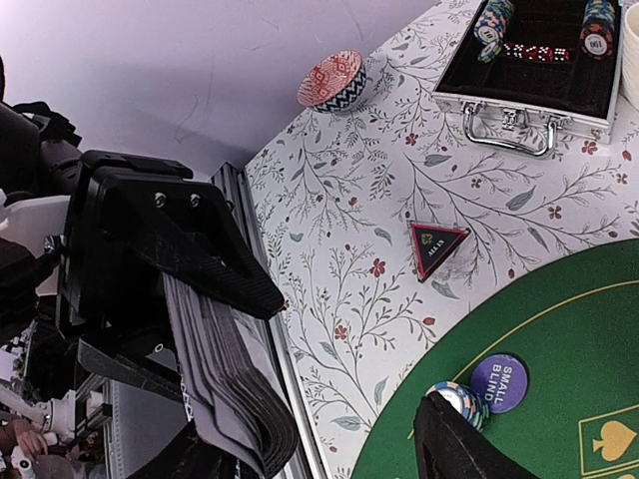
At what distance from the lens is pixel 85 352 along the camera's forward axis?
0.413ft

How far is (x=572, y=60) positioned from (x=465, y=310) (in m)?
0.30

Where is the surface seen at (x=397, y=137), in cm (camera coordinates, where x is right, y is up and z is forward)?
(9.5, 12.5, 40.5)

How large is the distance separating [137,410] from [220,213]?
1.960 ft

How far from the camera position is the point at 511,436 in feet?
0.66

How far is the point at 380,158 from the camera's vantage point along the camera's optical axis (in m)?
0.41

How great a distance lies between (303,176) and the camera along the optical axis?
0.49 meters

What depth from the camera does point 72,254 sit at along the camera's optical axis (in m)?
0.12

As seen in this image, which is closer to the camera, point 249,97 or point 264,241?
point 264,241

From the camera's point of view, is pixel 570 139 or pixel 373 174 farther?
pixel 373 174

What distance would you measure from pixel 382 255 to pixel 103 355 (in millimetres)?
279

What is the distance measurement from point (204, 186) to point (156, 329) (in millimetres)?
78

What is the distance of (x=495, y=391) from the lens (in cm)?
22.1

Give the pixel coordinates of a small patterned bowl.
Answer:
[334,80]

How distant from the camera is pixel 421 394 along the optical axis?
10.26 inches

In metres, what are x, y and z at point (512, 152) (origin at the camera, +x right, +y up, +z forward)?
(0.192, 0.086, 0.298)

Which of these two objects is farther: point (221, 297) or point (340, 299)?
point (340, 299)

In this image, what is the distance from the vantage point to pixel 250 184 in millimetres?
577
